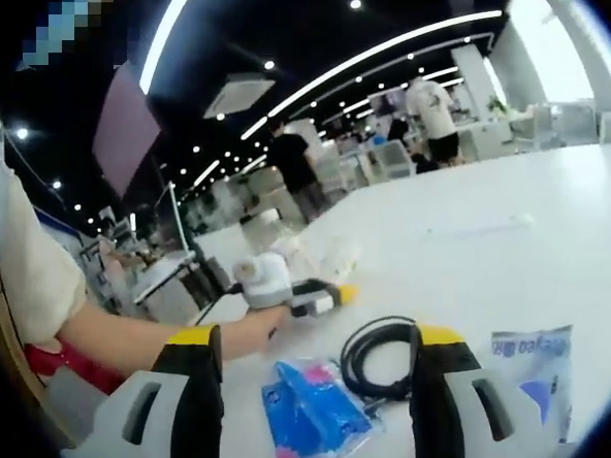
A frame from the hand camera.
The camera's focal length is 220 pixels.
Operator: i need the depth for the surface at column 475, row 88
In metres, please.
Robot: The depth is 2.966 metres.
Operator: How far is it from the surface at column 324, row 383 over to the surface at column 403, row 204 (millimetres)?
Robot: It's about 582 millimetres.
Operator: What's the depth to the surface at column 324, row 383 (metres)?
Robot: I'd estimate 0.202 metres.
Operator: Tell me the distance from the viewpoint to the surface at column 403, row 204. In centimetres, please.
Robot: I'd estimate 64.1 centimetres.
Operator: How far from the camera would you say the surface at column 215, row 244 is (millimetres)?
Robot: 1984 millimetres, roughly.
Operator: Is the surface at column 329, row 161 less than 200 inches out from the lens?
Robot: Yes
